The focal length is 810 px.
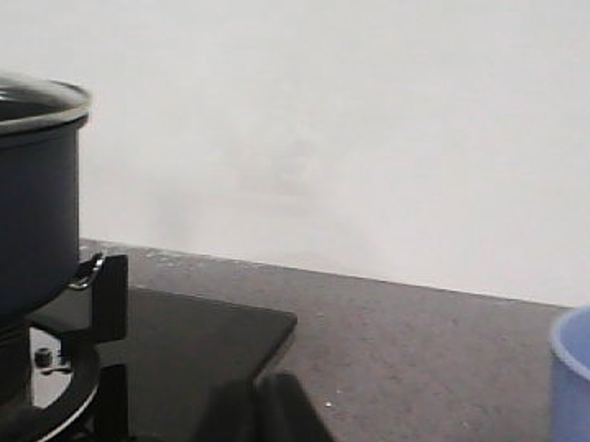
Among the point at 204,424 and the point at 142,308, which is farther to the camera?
the point at 142,308

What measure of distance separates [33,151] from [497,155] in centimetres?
32.6

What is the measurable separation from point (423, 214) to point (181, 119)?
0.625ft

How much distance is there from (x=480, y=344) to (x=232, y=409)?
1.411 feet

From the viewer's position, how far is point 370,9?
545mm

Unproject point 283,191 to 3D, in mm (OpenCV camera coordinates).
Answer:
(-9, -22, 596)

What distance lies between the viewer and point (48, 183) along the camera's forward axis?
0.349m

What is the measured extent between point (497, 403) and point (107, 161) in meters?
0.346

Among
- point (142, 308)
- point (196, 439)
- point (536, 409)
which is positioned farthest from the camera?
point (142, 308)

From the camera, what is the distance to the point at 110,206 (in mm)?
638

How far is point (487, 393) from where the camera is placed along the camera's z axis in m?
0.450

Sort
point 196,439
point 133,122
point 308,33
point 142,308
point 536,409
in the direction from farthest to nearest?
point 133,122 → point 308,33 → point 142,308 → point 536,409 → point 196,439

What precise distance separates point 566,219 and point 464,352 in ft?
0.409

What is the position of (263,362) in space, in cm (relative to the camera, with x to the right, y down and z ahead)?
(-1.8, 8.0, 45.8)

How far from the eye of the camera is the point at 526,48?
0.526m

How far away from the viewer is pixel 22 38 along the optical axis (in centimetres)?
60.9

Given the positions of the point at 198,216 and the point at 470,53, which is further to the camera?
the point at 198,216

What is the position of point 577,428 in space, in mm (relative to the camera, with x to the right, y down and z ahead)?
(82, 60, 243)

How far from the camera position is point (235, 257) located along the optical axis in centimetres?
62.6

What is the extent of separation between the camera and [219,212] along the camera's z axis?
24.24 inches

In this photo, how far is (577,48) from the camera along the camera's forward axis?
0.519 meters

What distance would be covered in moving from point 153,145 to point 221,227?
81 millimetres

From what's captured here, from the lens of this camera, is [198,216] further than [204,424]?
Yes
